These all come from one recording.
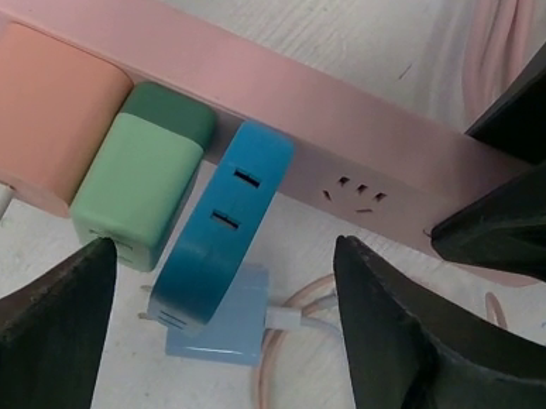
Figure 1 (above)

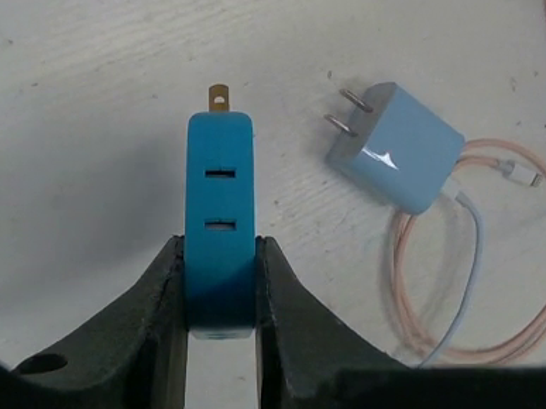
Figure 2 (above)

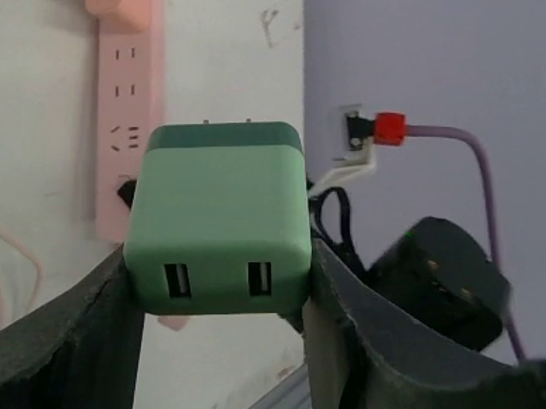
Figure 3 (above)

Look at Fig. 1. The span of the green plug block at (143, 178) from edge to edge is 2.6 cm.
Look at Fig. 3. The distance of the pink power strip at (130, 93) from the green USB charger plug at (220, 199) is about 29.3 cm.
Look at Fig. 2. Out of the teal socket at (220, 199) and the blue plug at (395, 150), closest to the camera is the teal socket.
